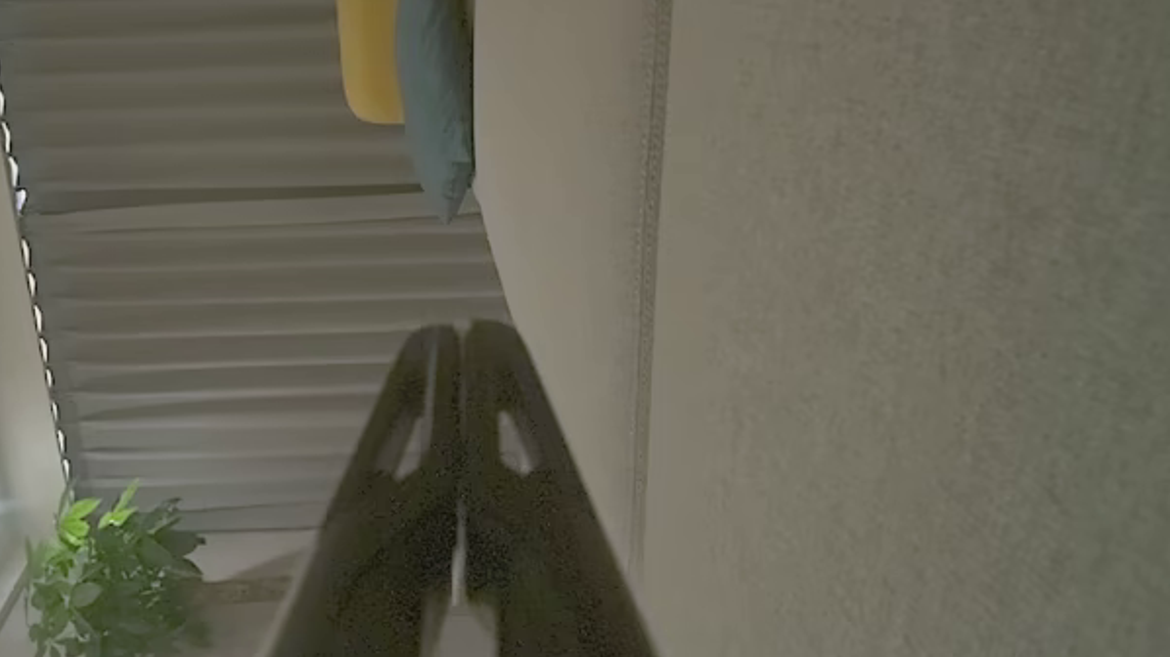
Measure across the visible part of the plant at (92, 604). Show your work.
Actual size ≈ 61.1 cm
Edge pixels: (26, 609), (193, 598)
Apparent size = sqrt((193 - 26)^2 + (609 - 598)^2) = 167 px
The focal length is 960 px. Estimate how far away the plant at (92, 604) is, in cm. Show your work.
Distance = focal length * actual size / apparent size = 960 * 61.1 / 167 = 351.2 cm
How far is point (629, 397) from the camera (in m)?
0.709
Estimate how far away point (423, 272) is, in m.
4.149
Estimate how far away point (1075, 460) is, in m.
0.165
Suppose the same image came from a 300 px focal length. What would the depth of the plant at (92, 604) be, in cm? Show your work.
Distance = focal length * actual size / apparent size = 300 * 61.1 / 167 = 109.8 cm
